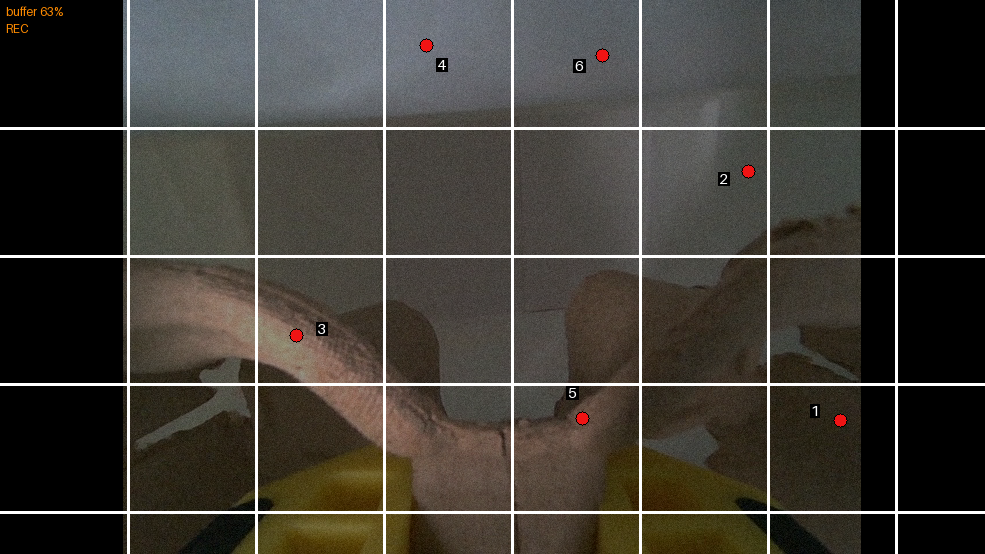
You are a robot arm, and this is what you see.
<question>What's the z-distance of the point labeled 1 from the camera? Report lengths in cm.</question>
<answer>About 9.7 centimetres.</answer>
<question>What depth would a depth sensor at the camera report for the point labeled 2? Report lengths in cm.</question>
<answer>About 24.9 centimetres.</answer>
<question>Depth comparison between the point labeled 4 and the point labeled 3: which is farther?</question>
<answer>The point labeled 4.</answer>
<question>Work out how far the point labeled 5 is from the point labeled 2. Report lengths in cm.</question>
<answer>About 24.0 centimetres.</answer>
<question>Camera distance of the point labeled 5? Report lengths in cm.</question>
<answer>About 6.4 centimetres.</answer>
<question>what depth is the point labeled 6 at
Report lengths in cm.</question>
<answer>About 21.9 centimetres.</answer>
